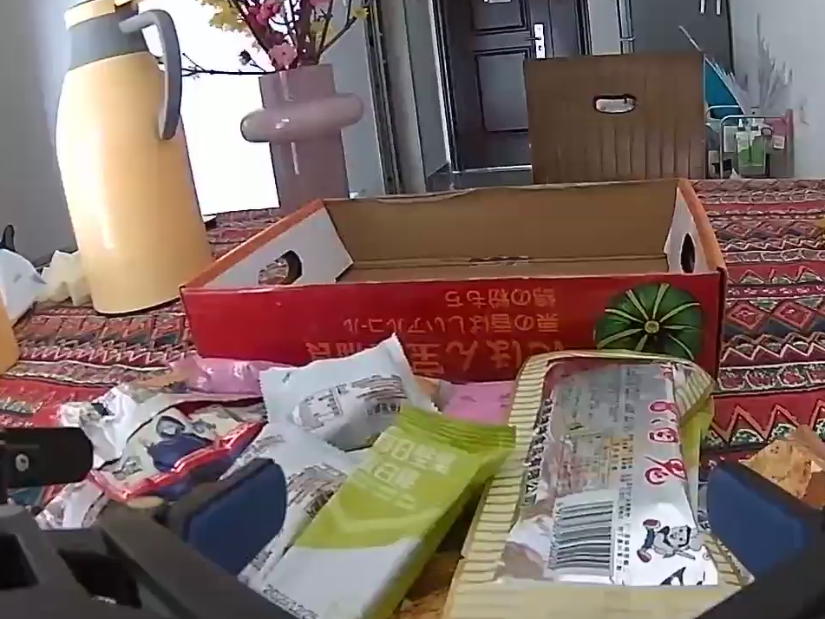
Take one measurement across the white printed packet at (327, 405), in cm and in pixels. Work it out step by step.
Physical size ≈ 7.0 cm
Edge pixels: (270, 421), (417, 381)
Size in pixels = √((417 - 270)² + (421 - 381)²) = 152 px
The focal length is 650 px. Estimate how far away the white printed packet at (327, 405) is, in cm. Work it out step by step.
Distance = focal length · physical size / size in pixels = 650 · 7.0 / 152 = 29.9 cm
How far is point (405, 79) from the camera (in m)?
3.958
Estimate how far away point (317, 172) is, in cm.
71.4
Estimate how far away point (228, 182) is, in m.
3.020
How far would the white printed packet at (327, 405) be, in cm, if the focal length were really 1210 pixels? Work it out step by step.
Distance = focal length · physical size / size in pixels = 1210 · 7.0 / 152 = 55.7 cm
